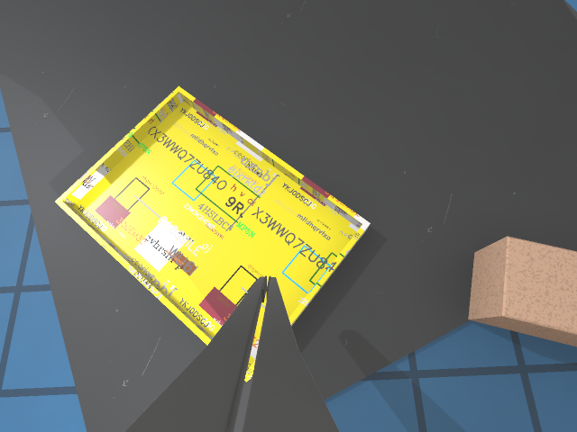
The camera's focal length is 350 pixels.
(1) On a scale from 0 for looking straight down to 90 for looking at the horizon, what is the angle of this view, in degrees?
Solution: 19
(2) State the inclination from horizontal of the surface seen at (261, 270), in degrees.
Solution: 0
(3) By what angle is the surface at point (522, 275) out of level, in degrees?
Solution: 0
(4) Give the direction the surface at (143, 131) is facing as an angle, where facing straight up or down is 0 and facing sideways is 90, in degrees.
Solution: 87
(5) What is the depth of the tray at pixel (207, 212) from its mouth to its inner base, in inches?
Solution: 0.4
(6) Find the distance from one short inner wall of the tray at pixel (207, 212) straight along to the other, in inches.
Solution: 5.9
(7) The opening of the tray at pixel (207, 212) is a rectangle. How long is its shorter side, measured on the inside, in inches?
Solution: 4.0
